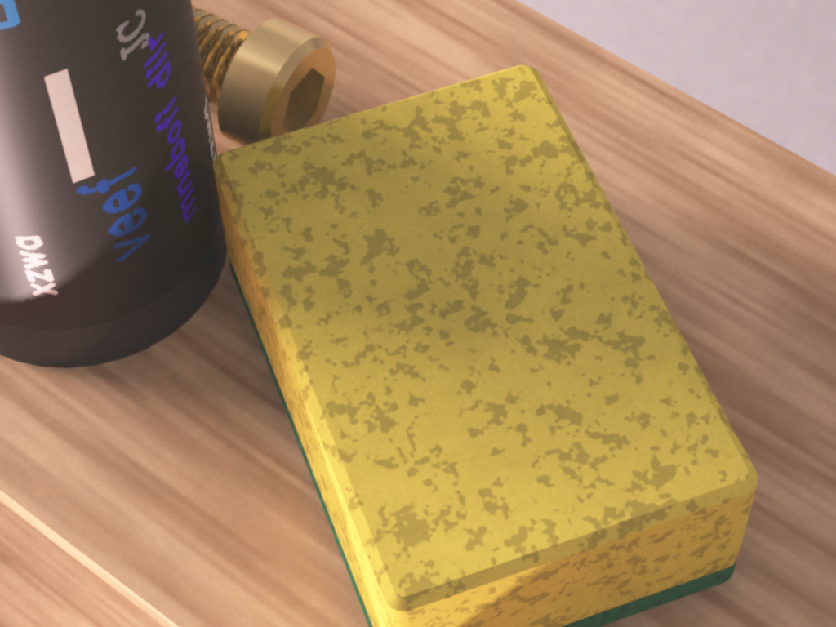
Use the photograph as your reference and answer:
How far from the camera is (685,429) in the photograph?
0.355 m

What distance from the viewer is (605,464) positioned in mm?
351

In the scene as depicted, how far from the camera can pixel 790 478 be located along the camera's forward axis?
15.52 inches

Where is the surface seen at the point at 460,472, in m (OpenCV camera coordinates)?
(0.008, 0.030, 0.350)

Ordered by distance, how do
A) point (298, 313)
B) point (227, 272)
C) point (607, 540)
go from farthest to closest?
point (227, 272) → point (298, 313) → point (607, 540)

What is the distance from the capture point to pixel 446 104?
1.319ft

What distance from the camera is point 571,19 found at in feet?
6.826

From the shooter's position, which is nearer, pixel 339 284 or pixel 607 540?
pixel 607 540

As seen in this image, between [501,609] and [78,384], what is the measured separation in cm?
11.6

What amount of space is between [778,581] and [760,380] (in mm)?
49

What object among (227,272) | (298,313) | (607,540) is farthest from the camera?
(227,272)

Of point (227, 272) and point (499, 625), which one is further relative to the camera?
point (227, 272)

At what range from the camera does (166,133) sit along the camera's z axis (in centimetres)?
37.2

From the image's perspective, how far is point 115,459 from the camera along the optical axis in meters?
0.400

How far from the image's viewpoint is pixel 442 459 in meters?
0.352

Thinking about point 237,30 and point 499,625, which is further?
point 237,30

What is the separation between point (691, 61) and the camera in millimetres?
2041

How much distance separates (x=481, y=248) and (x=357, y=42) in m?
0.106

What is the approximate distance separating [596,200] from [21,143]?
11.8cm

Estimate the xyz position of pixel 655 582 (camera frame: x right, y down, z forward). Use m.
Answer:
(0.047, 0.053, 0.367)

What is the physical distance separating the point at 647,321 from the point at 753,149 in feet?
0.305

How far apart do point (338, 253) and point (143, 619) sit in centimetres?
31.5

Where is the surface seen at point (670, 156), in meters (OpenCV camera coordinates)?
(0.060, -0.037, 0.445)
